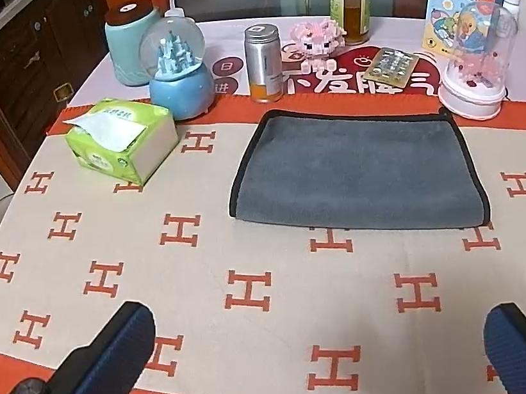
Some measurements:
<question>For a person standing where the camera is and facing the same way, which hand, left or right, is farther from the blister pack seen at x=392, y=66? Answer in JSON.</question>
<answer>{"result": "left"}</answer>
<question>After mirroring the image left-to-right, would the pink toy sit to the left or right of the snow globe? Answer in JSON.</question>
<answer>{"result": "left"}</answer>
<question>Counting sideways only, which of the pink toy or the snow globe sits farther from the right side of the frame? Answer in JSON.</question>
<answer>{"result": "the snow globe"}</answer>
<question>Would the centre of the photo get closer to the grey towel seen at x=360, y=171 if the grey towel seen at x=360, y=171 were nudged slightly rightward? Answer in JSON.</question>
<answer>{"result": "no"}</answer>
